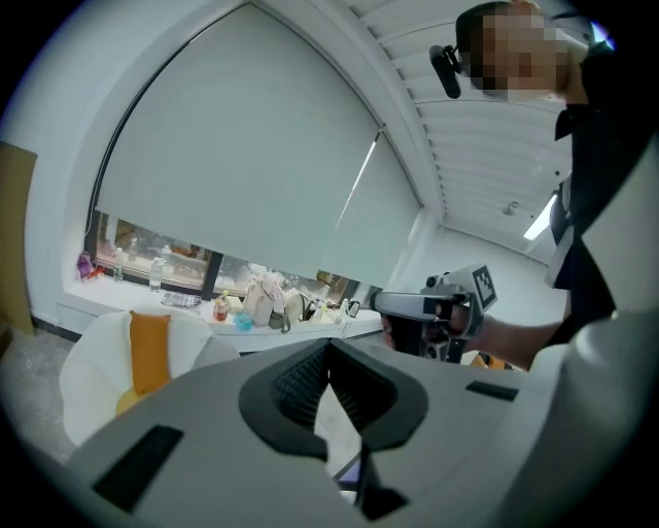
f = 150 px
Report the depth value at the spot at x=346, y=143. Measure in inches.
I'd say 46.5 inches.
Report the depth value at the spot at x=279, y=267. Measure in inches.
I'd say 47.2 inches.
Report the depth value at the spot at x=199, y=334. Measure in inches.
I'd say 24.9 inches.
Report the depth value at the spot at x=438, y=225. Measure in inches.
I'd say 123.1 inches.
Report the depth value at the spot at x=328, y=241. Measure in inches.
I'd say 56.5 inches.
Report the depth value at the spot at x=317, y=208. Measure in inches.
I'd say 49.2 inches.
